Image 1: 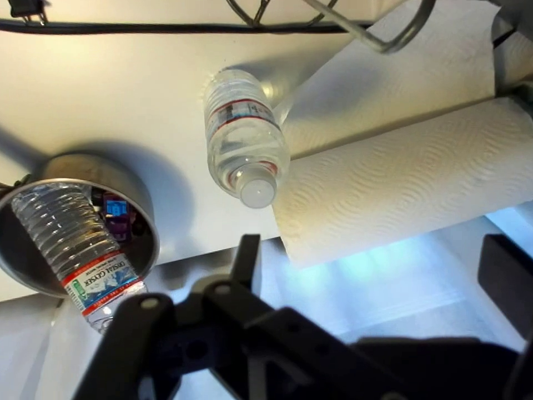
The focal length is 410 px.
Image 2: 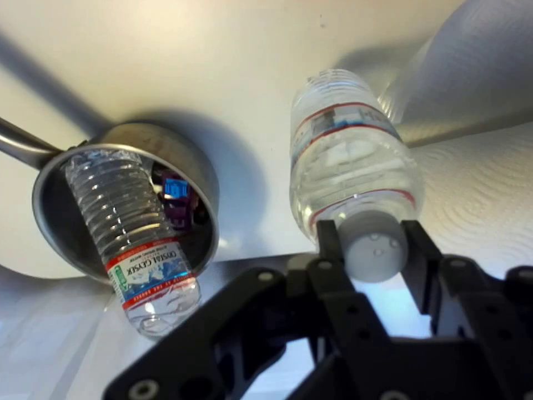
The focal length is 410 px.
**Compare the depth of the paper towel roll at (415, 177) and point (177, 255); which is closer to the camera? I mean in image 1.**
the paper towel roll at (415, 177)

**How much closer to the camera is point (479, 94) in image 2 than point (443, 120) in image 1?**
9.4 cm

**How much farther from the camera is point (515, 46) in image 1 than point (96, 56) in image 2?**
8.3 cm

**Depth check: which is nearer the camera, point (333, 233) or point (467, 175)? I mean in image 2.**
point (333, 233)

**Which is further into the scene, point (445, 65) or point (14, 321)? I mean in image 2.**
point (14, 321)

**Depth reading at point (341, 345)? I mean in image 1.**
8.5 cm

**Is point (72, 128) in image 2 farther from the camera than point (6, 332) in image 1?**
no

